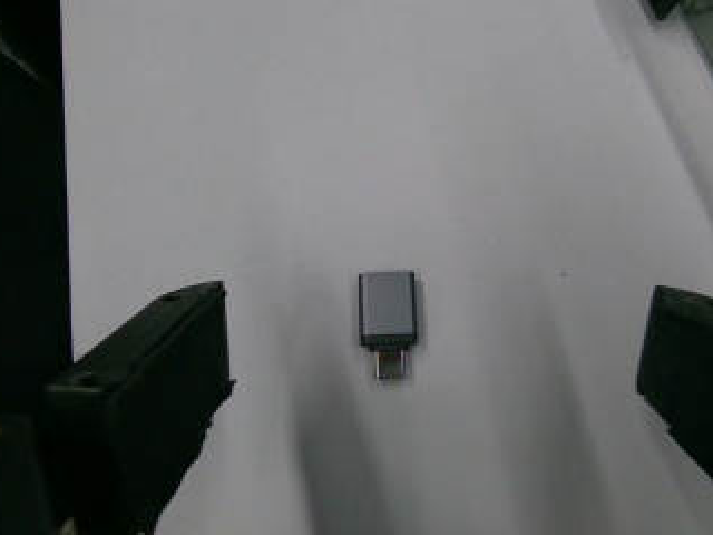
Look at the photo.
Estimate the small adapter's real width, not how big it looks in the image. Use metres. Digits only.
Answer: 0.013
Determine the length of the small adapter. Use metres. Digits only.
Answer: 0.026
